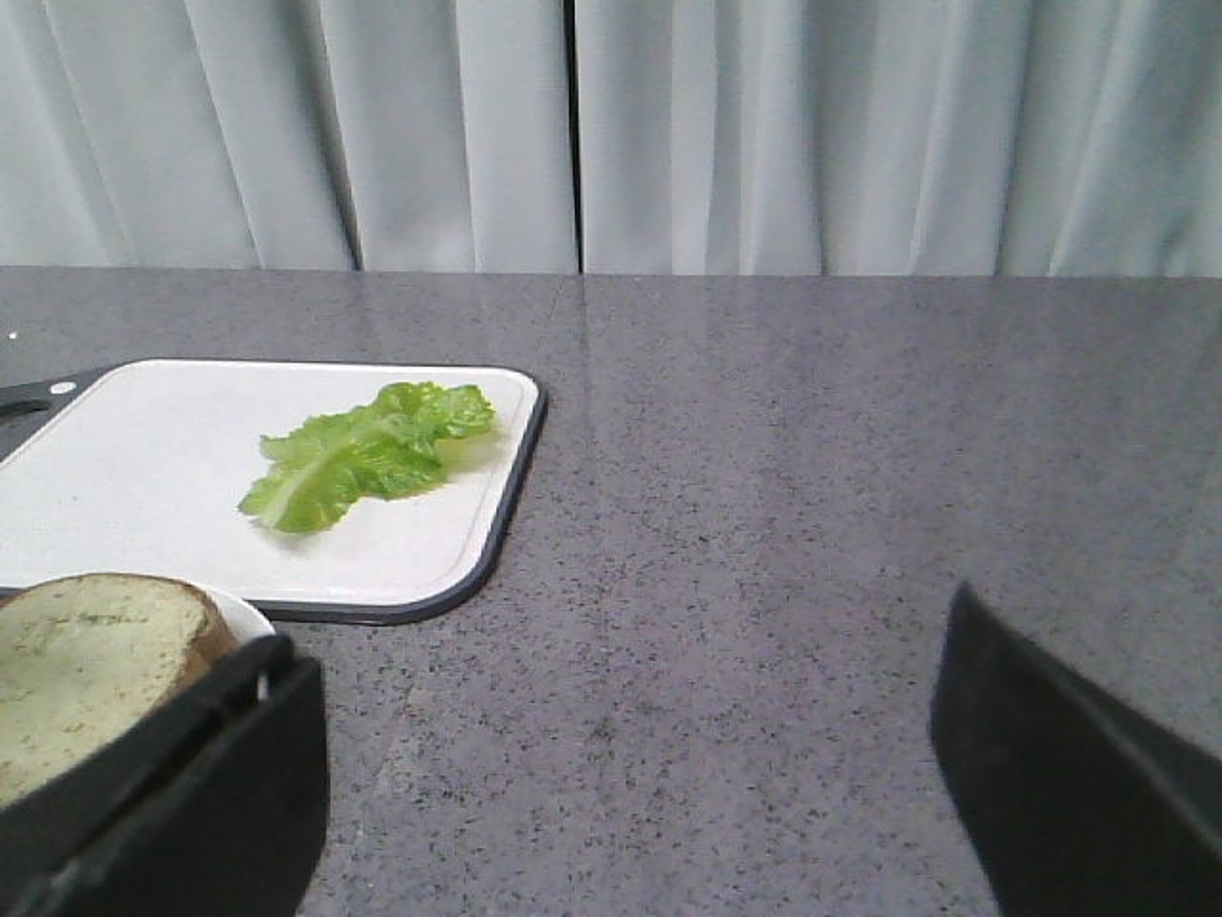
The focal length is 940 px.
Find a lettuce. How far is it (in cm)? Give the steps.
Position in the image: (375, 449)
Opposite edges: (240, 501), (490, 405)
Apparent size = √((490 - 240)² + (501 - 405)²) = 268 px
Real size ≈ 14.5 cm
Distance = focal length × real size / apparent size = 940 × 14.5 / 268 = 50.9 cm
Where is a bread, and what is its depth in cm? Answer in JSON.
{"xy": [100, 648], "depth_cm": 35.8}
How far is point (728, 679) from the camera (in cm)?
40.3
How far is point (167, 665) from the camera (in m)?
0.355
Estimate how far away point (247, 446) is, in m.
0.567
